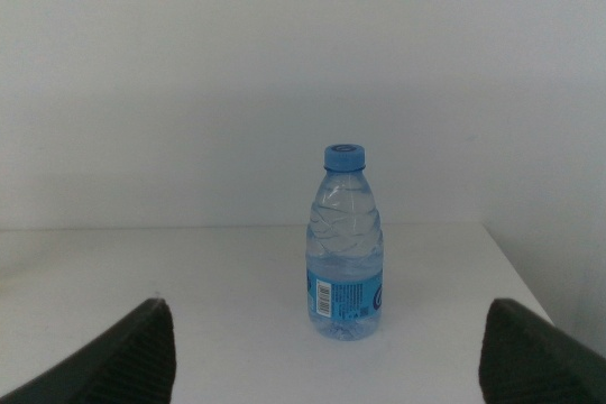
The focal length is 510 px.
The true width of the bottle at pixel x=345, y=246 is 0.060m.
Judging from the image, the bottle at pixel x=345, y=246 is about 0.160m long.
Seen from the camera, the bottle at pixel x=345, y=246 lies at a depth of 0.396m.
